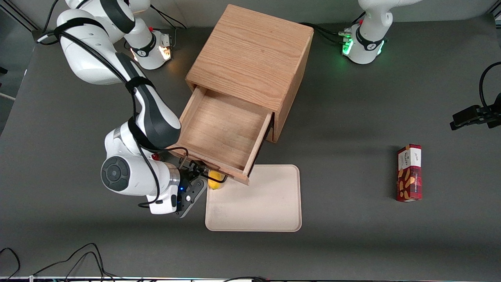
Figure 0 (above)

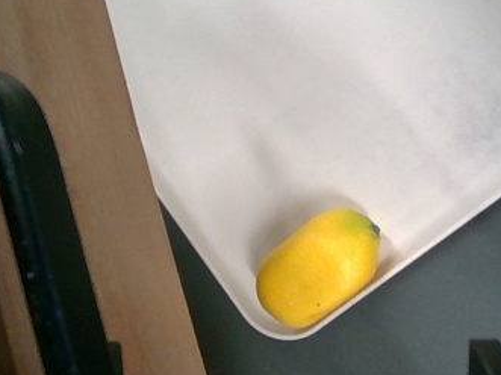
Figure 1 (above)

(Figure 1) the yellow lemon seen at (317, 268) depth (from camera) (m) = 0.32
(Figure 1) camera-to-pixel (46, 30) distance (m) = 0.21
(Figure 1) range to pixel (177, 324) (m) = 0.23
